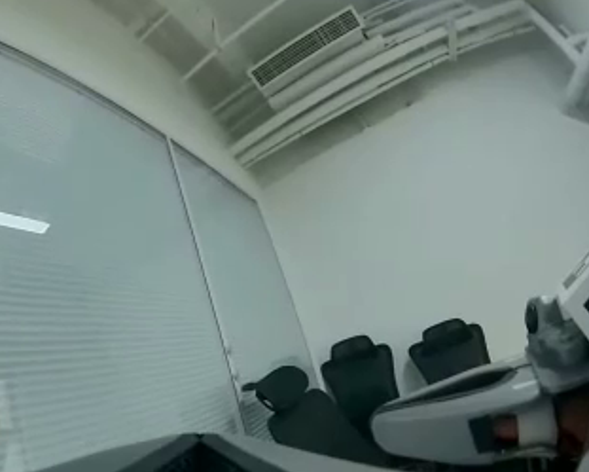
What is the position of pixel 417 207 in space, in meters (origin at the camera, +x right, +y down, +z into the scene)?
(0.896, -0.218, 2.177)

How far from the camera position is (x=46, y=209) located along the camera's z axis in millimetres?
557

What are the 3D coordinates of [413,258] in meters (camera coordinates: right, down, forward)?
(0.839, 0.139, 2.075)

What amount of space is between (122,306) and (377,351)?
171.0 centimetres

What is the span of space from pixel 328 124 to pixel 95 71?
192.9 cm

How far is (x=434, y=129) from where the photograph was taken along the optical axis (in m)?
2.315

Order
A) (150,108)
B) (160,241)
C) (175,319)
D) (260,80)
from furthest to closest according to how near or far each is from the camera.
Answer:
(260,80), (150,108), (160,241), (175,319)

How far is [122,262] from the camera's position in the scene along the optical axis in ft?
2.390

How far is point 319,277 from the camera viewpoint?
2.180m

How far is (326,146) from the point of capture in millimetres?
2524

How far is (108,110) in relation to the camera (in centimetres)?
103.4

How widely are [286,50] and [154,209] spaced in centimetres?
154.3

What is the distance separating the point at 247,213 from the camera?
6.505ft

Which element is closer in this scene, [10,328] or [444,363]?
[10,328]

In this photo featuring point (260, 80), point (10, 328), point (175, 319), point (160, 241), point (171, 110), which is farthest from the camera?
point (260, 80)

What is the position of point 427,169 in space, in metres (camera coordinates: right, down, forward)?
(1.002, -0.506, 2.239)

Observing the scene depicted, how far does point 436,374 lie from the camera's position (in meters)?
1.684

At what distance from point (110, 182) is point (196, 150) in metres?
0.873

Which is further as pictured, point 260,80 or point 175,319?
point 260,80

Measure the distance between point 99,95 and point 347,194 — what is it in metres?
1.814

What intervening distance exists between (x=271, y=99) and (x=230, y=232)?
3.802ft

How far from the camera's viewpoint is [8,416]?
265 millimetres
